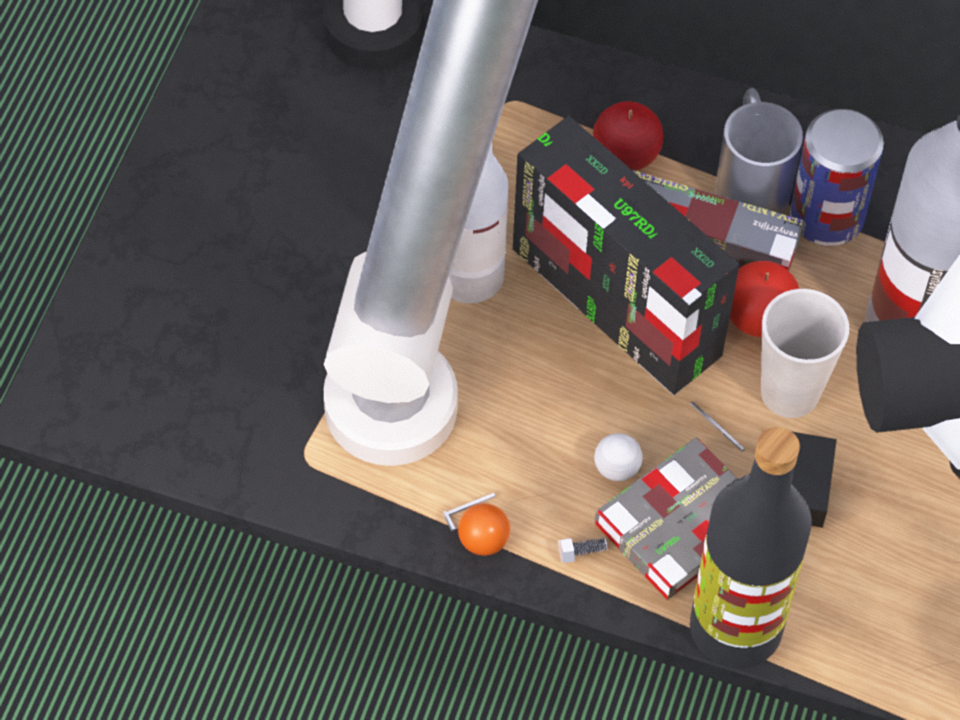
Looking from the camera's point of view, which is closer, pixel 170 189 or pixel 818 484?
pixel 818 484

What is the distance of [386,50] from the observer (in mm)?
2417

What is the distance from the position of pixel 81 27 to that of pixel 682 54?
35.55 inches

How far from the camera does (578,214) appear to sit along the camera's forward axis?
219.8cm

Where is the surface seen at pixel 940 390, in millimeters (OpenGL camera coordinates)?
(308, -20, -1779)

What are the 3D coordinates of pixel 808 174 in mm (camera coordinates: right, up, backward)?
(281, 159, -2279)

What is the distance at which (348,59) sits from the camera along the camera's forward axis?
243.5 cm

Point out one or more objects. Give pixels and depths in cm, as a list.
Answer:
- box (622, 254): 218.0 cm
- ball (618, 457): 219.5 cm

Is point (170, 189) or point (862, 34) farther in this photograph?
point (862, 34)

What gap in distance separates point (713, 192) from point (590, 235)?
21.5cm

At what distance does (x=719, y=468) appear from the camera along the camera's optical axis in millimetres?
2207

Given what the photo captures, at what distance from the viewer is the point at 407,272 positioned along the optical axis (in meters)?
2.006

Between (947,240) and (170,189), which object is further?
(170,189)

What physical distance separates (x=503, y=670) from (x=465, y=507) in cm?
68.8

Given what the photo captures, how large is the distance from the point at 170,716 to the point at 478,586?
2.475ft

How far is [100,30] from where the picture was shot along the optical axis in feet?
10.804

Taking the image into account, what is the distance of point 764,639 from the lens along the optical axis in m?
2.101

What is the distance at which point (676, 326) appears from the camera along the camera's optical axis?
218.3 centimetres
